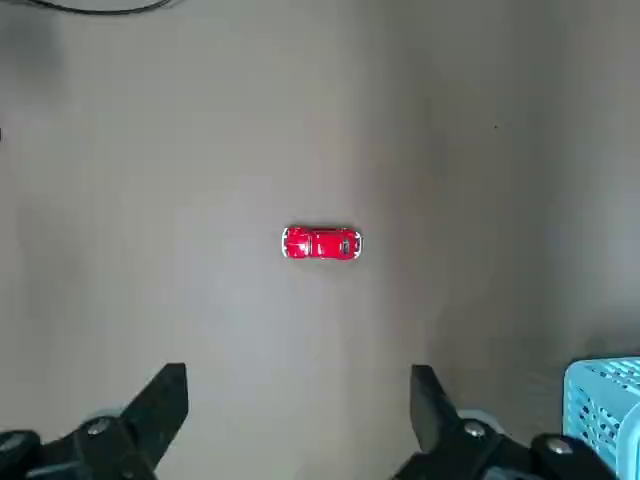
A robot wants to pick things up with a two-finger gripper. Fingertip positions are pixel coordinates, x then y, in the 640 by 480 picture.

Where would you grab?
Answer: [[322, 223], [322, 261]]

